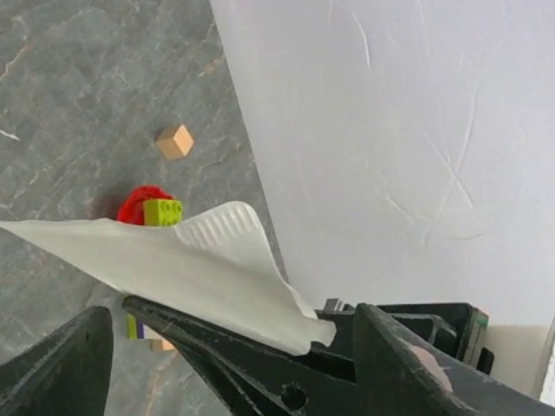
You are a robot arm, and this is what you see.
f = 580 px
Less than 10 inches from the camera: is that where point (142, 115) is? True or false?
false
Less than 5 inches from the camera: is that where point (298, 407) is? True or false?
false
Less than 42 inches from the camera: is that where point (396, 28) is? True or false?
true
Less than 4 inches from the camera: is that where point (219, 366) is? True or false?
false
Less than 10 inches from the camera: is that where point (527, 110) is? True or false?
false
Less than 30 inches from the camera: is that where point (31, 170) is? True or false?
true
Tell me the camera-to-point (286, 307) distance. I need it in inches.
8.3 inches
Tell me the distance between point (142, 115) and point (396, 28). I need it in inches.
12.2 inches
